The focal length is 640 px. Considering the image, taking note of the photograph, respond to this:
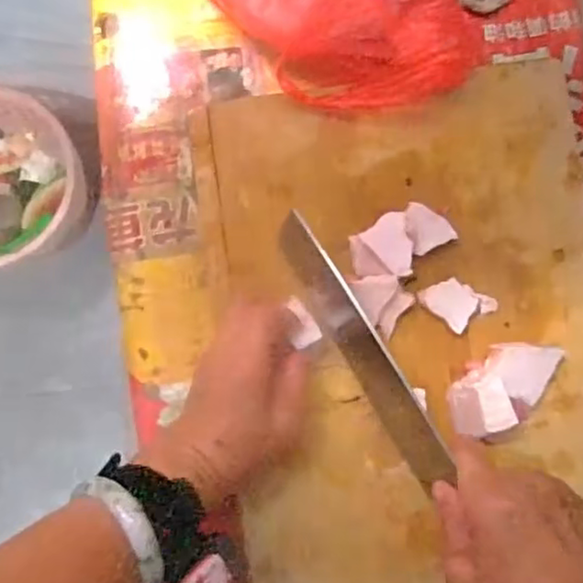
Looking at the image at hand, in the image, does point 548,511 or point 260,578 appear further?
point 260,578

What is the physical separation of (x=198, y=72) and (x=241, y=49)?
0.132 ft

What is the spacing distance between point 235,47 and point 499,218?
0.26m

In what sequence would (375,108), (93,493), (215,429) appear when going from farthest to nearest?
(375,108)
(215,429)
(93,493)

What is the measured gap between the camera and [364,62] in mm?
460

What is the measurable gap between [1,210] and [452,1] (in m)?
0.81

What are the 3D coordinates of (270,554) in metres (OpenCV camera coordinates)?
(-0.015, 0.189, 0.489)

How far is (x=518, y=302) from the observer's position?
0.49 m

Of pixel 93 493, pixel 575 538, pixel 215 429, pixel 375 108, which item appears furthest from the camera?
pixel 375 108

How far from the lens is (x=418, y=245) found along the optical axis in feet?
1.53

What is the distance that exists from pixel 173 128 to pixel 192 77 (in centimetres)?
4.6

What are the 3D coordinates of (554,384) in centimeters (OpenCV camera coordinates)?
(19.8, 6.8, 48.6)

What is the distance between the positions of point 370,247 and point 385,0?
178mm

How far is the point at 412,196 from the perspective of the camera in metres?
0.48

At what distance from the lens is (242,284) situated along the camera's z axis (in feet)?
1.59

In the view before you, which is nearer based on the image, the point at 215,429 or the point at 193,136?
the point at 215,429

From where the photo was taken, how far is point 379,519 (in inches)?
19.13

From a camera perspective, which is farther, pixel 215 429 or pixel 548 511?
pixel 215 429

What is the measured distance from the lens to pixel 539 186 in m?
0.48

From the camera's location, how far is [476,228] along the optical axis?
487mm

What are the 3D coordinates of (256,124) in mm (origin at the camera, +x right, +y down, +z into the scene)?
(-27, -131, 485)

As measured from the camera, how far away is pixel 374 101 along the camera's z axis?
1.554 ft

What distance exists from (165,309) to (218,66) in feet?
0.67
